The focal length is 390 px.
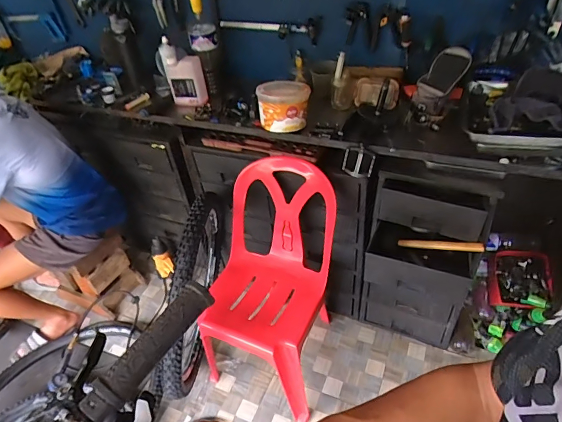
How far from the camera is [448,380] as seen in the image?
40.3cm

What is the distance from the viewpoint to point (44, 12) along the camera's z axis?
6.161ft

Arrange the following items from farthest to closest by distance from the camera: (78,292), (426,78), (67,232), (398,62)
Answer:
1. (78,292)
2. (67,232)
3. (398,62)
4. (426,78)

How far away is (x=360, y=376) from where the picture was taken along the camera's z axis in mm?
1483

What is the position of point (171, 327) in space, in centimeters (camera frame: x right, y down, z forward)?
(-11.0, 11.6, 38.8)

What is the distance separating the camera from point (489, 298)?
1470 millimetres

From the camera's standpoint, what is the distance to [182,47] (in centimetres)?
169.2

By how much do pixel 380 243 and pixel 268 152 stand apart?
0.499 metres

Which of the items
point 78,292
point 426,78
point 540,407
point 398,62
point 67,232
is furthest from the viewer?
point 78,292

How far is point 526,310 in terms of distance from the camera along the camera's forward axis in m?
1.424

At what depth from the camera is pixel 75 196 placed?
58.17 inches

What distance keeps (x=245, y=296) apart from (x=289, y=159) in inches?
19.64

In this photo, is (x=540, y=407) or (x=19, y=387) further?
(x=19, y=387)

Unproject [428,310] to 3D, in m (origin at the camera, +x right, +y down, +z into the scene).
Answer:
(0.558, 0.374, 1.465)

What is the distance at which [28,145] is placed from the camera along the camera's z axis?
136.0 cm

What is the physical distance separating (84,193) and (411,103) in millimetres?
1230

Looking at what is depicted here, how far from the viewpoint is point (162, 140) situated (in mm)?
1551

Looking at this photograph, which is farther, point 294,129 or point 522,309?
point 522,309

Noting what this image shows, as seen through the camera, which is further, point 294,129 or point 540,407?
point 294,129

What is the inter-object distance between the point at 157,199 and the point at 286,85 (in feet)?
2.800

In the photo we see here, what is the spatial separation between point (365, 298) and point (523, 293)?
568 mm

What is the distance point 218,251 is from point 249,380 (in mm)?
558

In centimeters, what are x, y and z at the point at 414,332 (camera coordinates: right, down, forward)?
(53.0, 48.5, 154.2)
